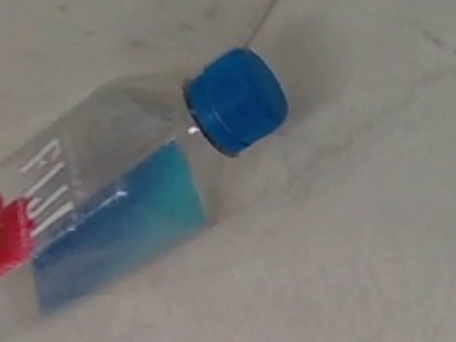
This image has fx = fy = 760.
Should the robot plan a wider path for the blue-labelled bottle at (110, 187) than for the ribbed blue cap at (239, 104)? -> yes
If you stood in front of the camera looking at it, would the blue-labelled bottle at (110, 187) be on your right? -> yes
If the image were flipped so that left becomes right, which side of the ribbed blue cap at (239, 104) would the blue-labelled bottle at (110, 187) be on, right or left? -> right
